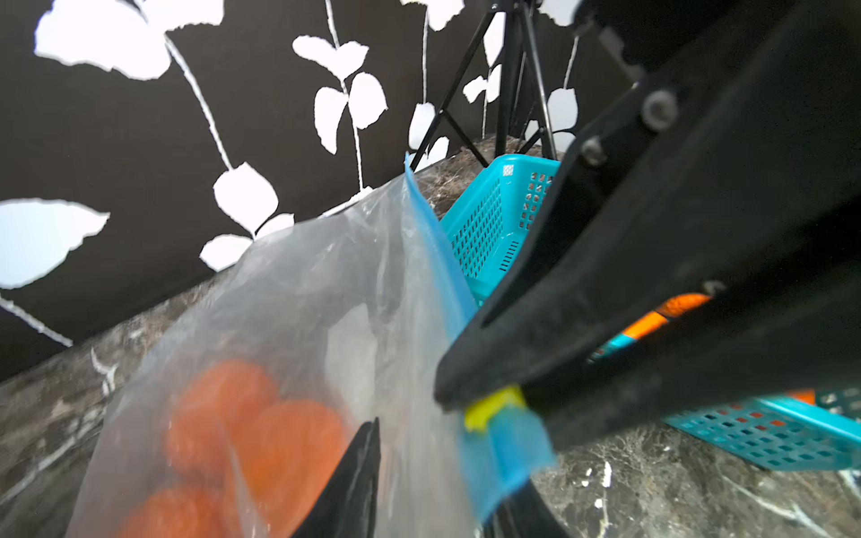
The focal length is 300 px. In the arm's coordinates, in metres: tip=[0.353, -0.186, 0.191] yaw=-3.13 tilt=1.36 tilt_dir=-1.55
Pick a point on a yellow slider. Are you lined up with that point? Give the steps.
Yellow slider: pixel (493, 409)
Where the gripper would land, going straight down: below the image
Error right in the image: about 0.014 m
Error up in the image: about -0.016 m, after correcting for the viewing angle (in raw pixels, the point is above the landing spot)
Image right, in the arm's axes = (cos(yaw), sin(yaw)) = (cos(-3.13), sin(-3.13)) = (-1.000, -0.012)
Image up, in the arm's axes = (-sin(yaw), cos(yaw)) = (0.012, -1.000)
Move = error right * image right + error up * image up = 0.014 * (-1.000, -0.012) + (-0.016) * (0.012, -1.000) = (-0.014, 0.016) m
New position = tip + move = (0.353, -0.186) + (-0.014, 0.016) = (0.339, -0.170) m
Distance to move = sqrt((-0.014)^2 + 0.016^2) = 0.021 m
Lined up (within 0.02 m)? 0.021 >= 0.02, so no
